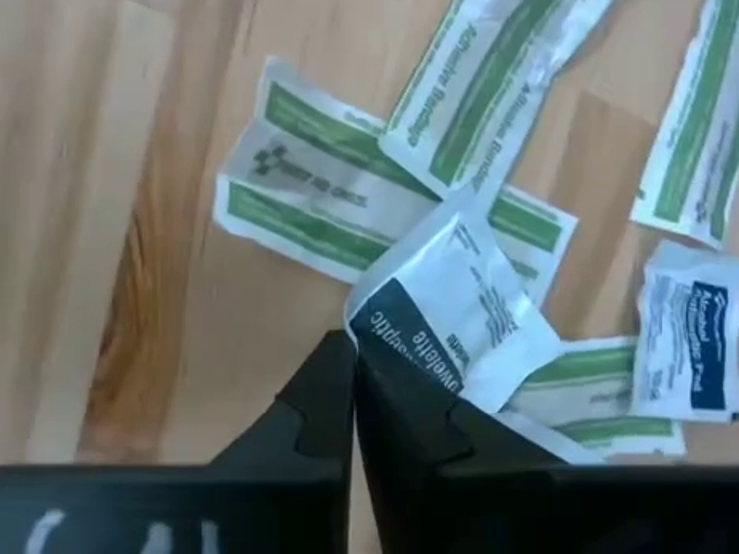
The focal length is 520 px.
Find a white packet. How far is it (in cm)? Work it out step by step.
Position in the image: (696, 279)
Edge pixels: (680, 418), (704, 251)
Span in pixels = √((704 − 680)² + (418 − 251)²) = 169 px
Actual span ≈ 5.0 cm
Depth = focal length × actual span / span in pixels = 520 × 5.0 / 169 = 15.4 cm
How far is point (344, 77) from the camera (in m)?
0.100
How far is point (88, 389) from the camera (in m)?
0.093
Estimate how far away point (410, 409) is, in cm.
7.1
